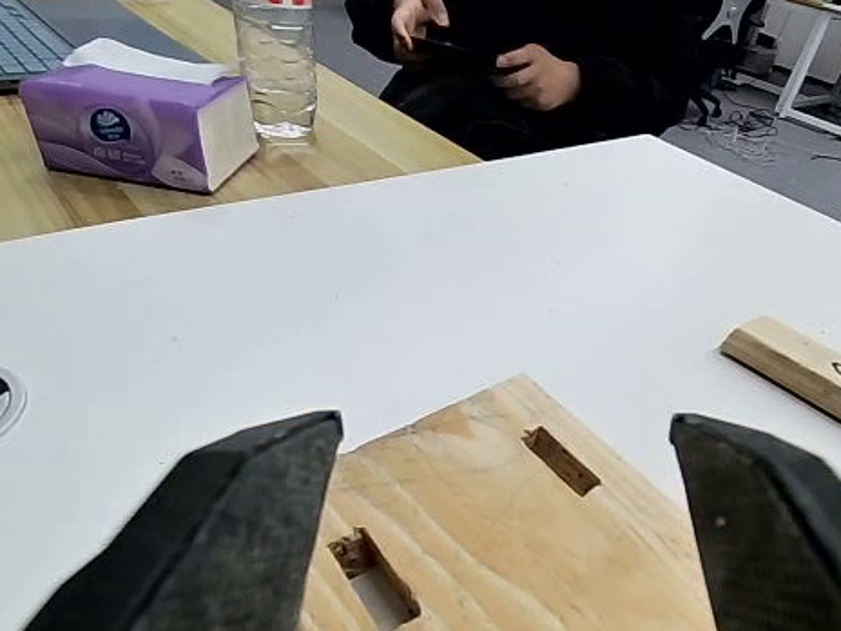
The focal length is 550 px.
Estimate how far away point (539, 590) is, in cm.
18.0
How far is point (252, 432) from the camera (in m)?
0.078
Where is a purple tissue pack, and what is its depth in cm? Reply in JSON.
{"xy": [133, 124], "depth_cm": 37.2}
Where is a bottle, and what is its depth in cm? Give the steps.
Pixel: (272, 8)
Edges: (234, 22), (311, 18)
Apparent size = √((311 − 234)² + (22 − 18)²) = 77 px
Physical size ≈ 6.2 cm
Depth = focal length × physical size / apparent size = 550 × 6.2 / 77 = 44.3 cm
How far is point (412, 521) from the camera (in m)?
0.193
